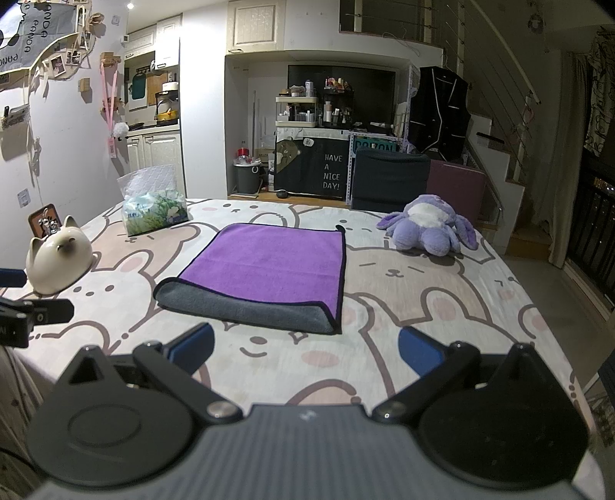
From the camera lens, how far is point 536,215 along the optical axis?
2.27 meters

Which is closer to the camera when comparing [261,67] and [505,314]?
[505,314]

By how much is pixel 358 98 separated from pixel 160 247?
7.186 ft

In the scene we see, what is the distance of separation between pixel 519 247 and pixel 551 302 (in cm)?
71.6

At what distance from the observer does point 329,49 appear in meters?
1.62

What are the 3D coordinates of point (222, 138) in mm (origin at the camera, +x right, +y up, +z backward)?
(-681, 987, -2085)

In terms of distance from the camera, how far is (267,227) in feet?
2.19

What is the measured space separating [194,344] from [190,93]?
2453 millimetres

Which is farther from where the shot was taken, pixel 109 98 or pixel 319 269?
pixel 109 98

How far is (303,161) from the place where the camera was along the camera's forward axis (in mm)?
2203

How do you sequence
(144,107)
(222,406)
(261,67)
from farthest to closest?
(144,107)
(261,67)
(222,406)

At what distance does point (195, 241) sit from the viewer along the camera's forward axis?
0.60 metres

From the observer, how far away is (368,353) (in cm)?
35.5

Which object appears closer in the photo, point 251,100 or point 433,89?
point 433,89

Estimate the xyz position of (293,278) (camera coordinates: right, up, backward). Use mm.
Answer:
(-24, -30, -490)

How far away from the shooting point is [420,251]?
0.60 m

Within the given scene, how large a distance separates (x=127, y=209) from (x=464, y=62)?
2.30 metres

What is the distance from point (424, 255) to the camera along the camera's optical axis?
22.97 inches

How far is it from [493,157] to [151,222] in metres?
2.31

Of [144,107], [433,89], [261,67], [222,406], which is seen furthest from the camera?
[144,107]

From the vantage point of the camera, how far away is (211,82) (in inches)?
72.79

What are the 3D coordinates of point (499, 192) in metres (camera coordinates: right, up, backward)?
(1.588, 0.568, -1.924)

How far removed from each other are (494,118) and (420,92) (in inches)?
26.05
